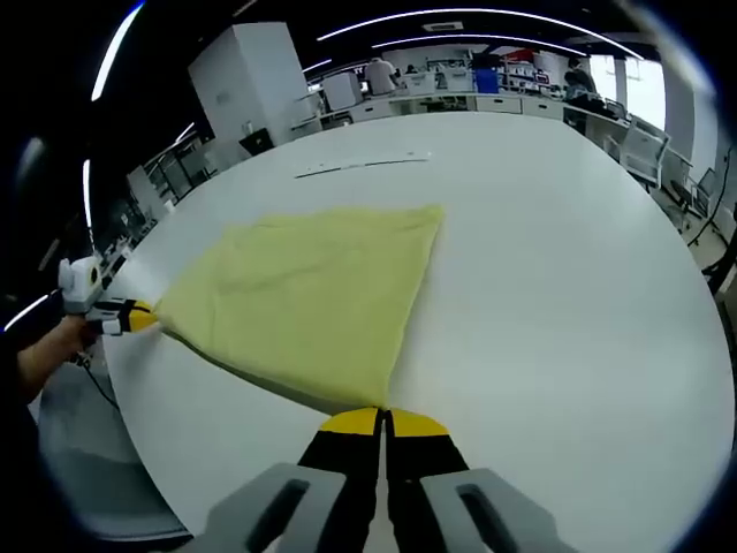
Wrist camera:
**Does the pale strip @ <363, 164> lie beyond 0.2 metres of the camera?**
Yes.

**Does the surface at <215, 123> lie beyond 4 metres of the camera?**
No.

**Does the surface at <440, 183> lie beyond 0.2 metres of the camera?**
Yes.

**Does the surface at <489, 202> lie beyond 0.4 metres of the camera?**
No.

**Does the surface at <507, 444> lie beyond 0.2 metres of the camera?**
No.

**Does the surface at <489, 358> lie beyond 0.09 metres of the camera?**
Yes.

